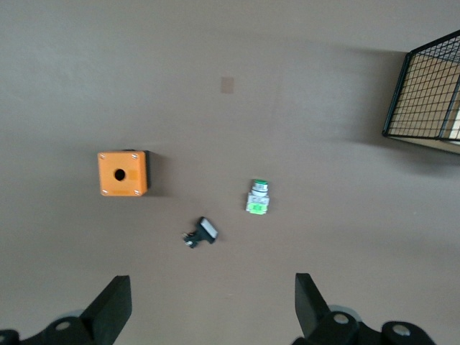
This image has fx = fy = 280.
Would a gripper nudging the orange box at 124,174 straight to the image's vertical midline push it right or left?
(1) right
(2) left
1
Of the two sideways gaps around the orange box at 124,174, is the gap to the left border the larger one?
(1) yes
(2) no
2
